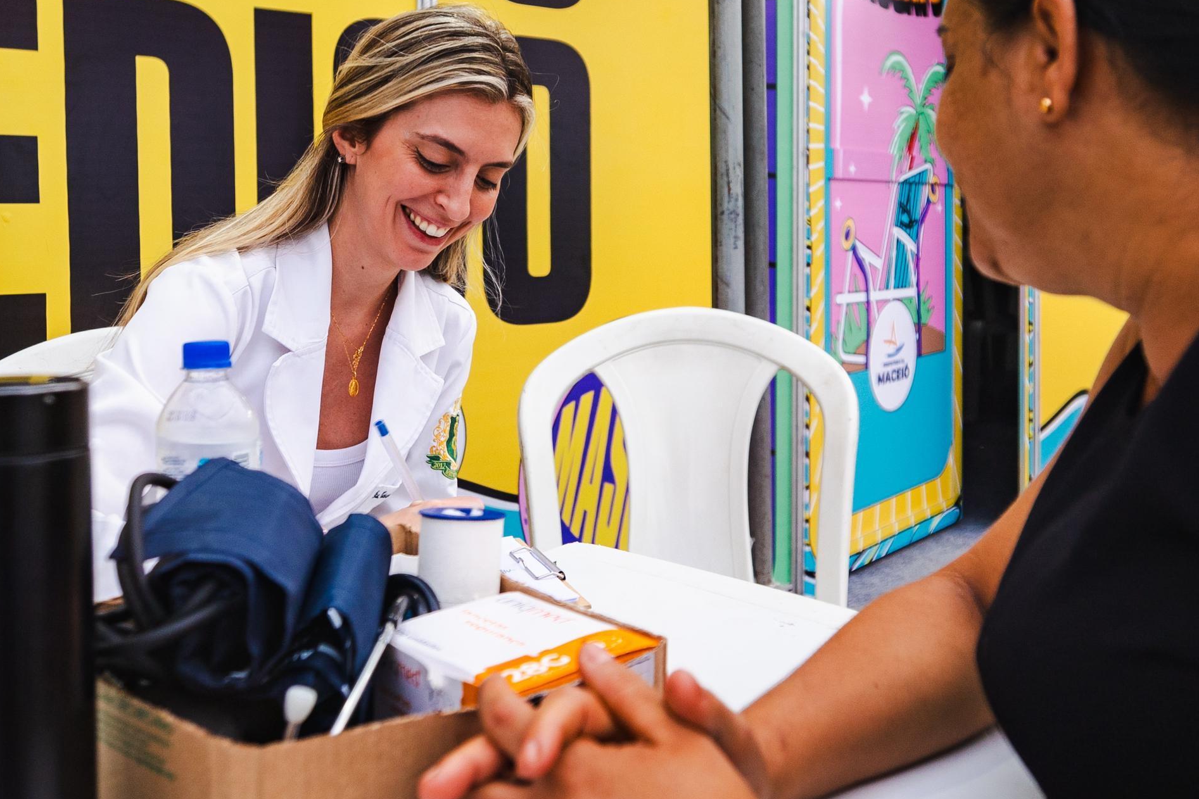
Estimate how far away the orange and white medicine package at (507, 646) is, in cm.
88.9
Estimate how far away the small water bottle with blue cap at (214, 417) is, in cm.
116.6
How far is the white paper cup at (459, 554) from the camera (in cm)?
110.9
